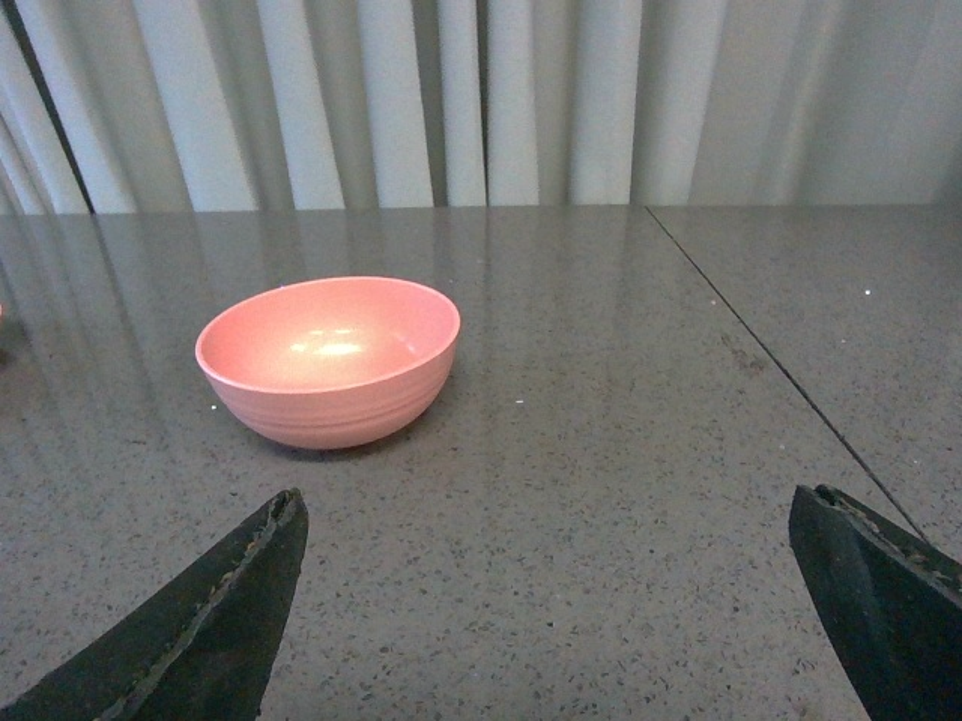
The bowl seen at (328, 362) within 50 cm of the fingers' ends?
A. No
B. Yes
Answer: B.
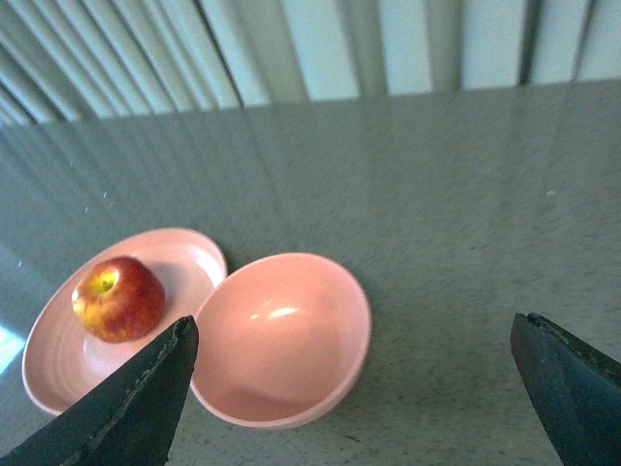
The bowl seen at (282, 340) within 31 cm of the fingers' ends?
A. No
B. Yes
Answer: B.
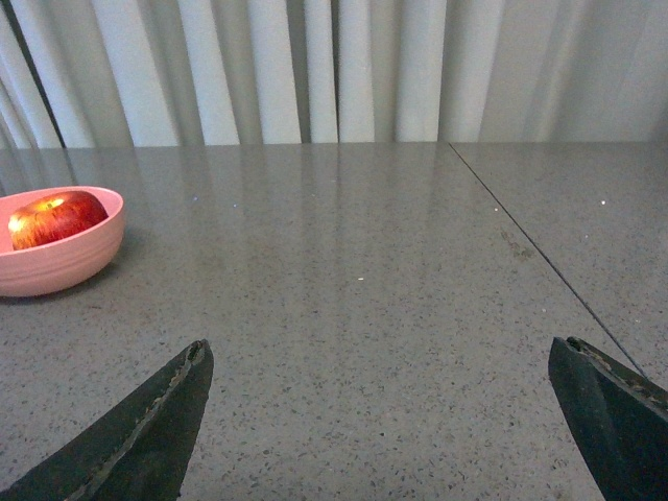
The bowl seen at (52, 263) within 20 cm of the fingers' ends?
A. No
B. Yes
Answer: A.
